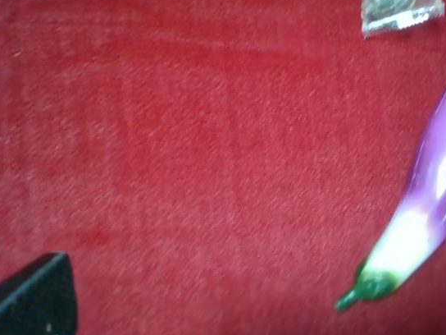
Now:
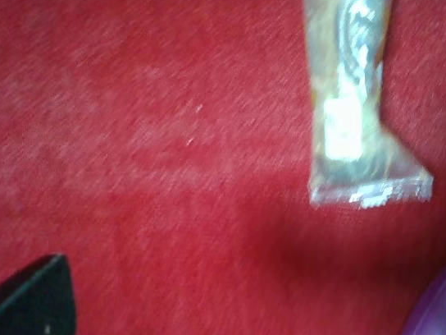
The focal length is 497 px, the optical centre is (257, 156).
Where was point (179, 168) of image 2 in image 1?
[269, 6]
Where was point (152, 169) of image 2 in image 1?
[251, 5]
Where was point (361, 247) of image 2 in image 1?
[391, 75]
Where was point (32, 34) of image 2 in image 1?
out of view
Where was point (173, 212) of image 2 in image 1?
[263, 36]
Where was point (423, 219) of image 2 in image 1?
[432, 60]
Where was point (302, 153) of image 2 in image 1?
[353, 5]
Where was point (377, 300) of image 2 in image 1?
[401, 115]
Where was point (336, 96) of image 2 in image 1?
out of view
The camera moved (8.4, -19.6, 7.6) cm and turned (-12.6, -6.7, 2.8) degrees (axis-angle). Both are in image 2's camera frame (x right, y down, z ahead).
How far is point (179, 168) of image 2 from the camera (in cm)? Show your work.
Same point in image 1: (269, 6)
Lens distortion: small
With the camera's turn undone = (269, 6) rotated by (12.6, 6.7, -2.8) degrees = (321, -128)
Parallax in y = -128 − 168 = -296 px
Pixels from centre = -128 − 156 = -284 px
Depth = (focal length × move down − pixels from centre × move ahead) ÷ parallax = (497 × (-19.6) − (-284) × 7.6) ÷ (-296) = (-9741.2 − (-2158.4)) ÷ (-296) = -7582.8 ÷ (-296) = 25.6 cm
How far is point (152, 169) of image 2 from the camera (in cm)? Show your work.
Same point in image 1: (251, 5)
Lens distortion: small
With the camera's turn undone = (251, 5) rotated by (12.6, 6.7, -2.8) degrees = (301, -127)
Parallax in y = -127 − 169 = -296 px
Pixels from centre = -127 − 156 = -283 px
Depth = (focal length × move down − pixels from centre × move ahead) ÷ parallax = (497 × (-19.6) − (-283) × 7.6) ÷ (-296) = (-9741.2 − (-2150.8)) ÷ (-296) = -7590.4 ÷ (-296) = 25.6 cm
